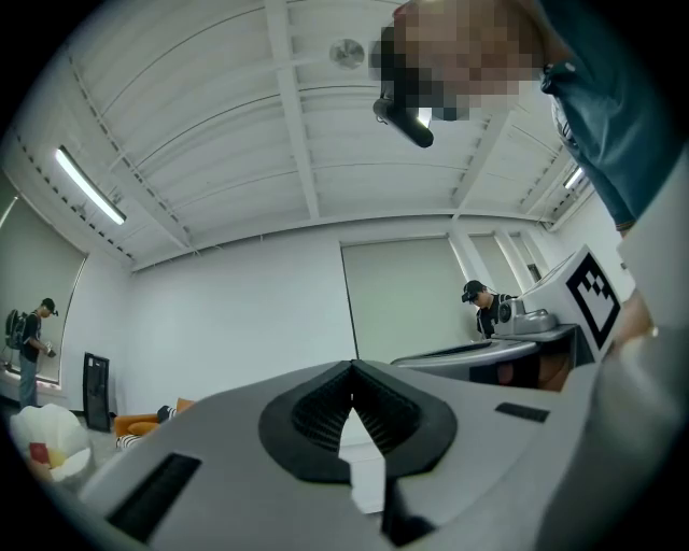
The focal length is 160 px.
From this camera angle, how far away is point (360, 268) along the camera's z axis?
5.463 feet

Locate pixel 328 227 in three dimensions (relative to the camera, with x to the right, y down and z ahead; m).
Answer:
(-0.187, -0.536, 1.711)

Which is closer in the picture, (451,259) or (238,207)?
(238,207)

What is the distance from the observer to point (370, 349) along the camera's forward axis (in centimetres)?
132.9

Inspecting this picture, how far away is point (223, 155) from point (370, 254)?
65.52 inches

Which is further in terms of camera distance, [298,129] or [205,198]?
[205,198]

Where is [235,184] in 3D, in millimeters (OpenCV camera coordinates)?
(-1016, -849, 1201)

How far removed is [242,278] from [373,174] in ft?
5.32

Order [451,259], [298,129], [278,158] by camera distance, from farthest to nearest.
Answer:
[451,259], [278,158], [298,129]

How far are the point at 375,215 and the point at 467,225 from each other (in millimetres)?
1258

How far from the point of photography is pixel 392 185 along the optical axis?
1.50m

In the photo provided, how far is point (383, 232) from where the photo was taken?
173.4 cm

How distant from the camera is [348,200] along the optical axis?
1.61m

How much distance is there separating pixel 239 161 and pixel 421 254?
1997mm

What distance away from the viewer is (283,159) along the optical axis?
44.34 inches

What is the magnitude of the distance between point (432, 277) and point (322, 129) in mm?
1683

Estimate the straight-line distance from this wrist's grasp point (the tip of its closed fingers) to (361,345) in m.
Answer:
1.35

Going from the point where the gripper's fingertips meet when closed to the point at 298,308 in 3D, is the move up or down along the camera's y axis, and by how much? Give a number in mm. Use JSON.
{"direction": "down", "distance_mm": 212}

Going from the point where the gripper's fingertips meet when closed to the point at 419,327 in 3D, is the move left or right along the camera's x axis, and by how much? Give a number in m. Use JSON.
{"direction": "right", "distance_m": 0.670}

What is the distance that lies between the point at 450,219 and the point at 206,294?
9.738ft

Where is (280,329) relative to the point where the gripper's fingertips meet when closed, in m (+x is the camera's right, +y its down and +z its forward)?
(-0.549, 0.384, 1.139)

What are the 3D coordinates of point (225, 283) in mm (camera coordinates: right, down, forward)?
(-1246, 69, 1455)

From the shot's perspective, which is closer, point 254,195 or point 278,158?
point 278,158

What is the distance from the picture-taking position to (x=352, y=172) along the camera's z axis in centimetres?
132.8

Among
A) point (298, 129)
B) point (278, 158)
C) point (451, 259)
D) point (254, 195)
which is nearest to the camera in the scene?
point (298, 129)

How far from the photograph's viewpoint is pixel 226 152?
92.8 centimetres

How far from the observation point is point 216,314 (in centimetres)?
131.4
